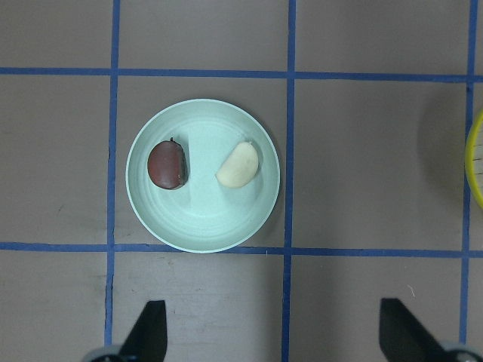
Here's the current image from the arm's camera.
Determine whether the brown bun at (x=167, y=164) is narrower than 9 cm. (yes/no)
Yes
Give a pixel on a cream bun, and its distance along the optical axis in centimetres.
(x=238, y=166), 44.1 cm
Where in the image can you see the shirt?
I can't see the shirt here.
